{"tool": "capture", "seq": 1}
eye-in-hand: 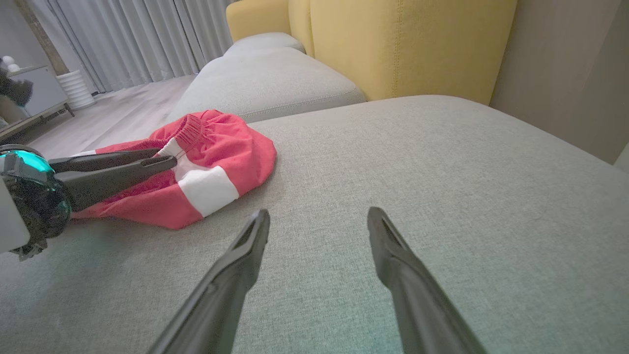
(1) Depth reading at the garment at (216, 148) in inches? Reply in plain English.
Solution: Looks like 9.0 inches.
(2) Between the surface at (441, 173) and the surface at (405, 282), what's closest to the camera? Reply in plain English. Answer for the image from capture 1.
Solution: The nearer one is the surface at (405, 282).
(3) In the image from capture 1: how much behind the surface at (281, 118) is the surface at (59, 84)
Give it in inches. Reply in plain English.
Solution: Depth difference is 70.5 inches.
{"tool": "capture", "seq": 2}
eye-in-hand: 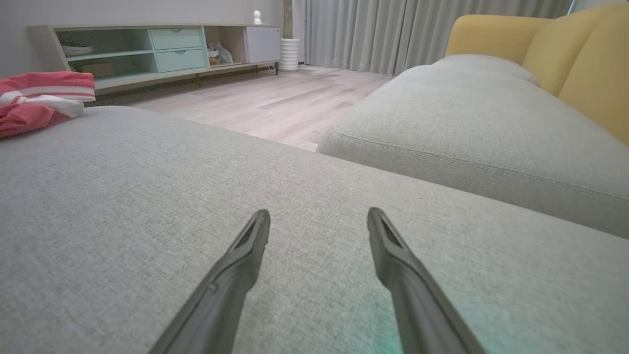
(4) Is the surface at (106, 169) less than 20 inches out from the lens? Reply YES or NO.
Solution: YES.
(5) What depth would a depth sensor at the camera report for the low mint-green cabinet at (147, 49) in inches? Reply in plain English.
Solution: I'd estimate 67.5 inches.
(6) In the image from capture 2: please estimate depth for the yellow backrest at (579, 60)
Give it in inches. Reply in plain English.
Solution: Looks like 35.2 inches.
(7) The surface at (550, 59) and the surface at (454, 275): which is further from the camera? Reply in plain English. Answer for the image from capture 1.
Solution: The surface at (550, 59) lies farther out.
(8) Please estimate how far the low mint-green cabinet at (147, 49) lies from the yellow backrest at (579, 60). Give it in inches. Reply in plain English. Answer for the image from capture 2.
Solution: 97.4 inches or so.
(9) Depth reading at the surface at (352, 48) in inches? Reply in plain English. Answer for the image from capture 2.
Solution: Depth: 131.2 inches.
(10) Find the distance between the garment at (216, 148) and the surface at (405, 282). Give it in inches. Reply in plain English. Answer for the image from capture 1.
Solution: Approximately 8.2 inches.
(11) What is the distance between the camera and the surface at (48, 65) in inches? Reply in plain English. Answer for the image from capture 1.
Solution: Approximately 92.3 inches.
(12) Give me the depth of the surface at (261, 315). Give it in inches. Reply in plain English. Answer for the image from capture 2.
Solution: That's 3.8 inches.
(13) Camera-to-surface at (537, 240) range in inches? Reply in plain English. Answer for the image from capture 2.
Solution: Approximately 6.0 inches.
